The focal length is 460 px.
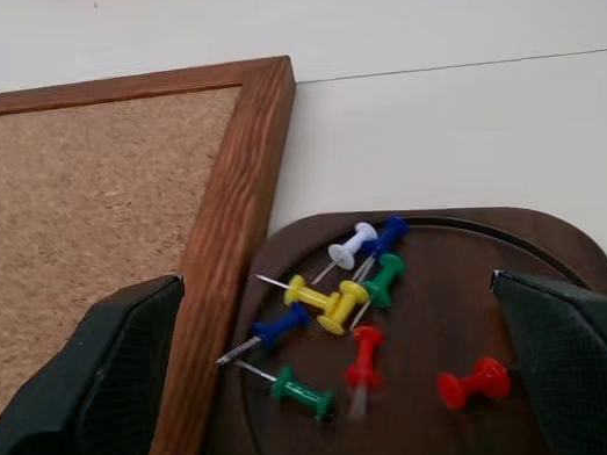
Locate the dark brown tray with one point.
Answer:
(532, 260)

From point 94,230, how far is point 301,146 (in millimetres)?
82

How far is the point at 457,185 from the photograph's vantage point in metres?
0.155

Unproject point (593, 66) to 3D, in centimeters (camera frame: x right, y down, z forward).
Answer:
(11.9, -6.6, 19.2)

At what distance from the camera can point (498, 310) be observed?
4.48 inches

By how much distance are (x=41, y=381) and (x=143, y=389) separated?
1.8 cm

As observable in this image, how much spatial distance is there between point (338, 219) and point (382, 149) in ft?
0.144

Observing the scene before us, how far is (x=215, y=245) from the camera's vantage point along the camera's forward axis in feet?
0.456

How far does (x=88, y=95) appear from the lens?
0.223 metres

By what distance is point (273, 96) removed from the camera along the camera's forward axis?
0.188 meters

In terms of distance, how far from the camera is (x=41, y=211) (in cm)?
16.8

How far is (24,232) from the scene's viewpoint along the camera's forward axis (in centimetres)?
16.1

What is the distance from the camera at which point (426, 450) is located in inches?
3.74

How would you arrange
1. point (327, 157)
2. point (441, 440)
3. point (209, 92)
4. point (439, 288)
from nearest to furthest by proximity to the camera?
point (441, 440) < point (439, 288) < point (327, 157) < point (209, 92)

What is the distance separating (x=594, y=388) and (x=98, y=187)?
166 millimetres

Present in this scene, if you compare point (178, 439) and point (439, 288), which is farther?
point (439, 288)

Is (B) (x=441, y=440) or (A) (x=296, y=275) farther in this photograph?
(A) (x=296, y=275)

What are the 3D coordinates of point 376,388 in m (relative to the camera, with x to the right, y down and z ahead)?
(0.017, 0.037, 0.105)
